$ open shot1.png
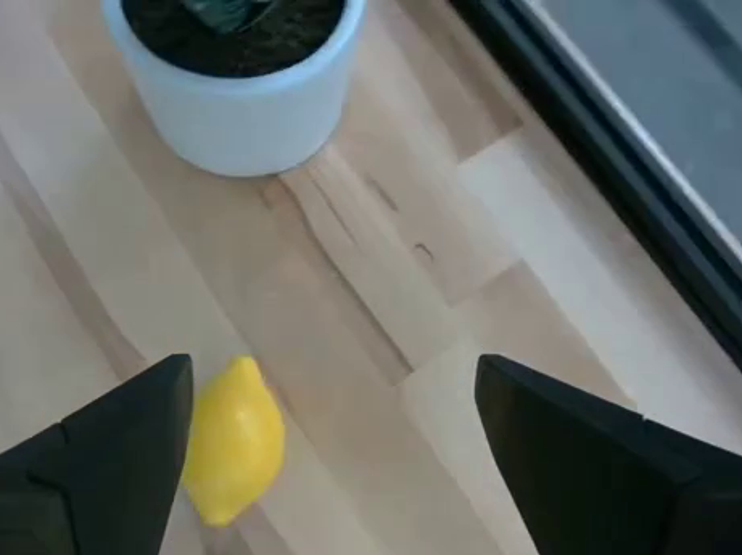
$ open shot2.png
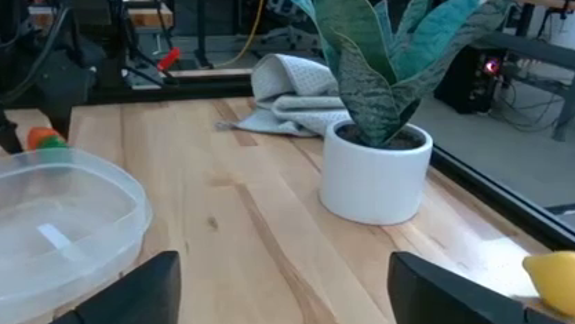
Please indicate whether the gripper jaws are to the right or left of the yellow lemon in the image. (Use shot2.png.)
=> left
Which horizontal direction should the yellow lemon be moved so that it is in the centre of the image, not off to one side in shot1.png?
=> right
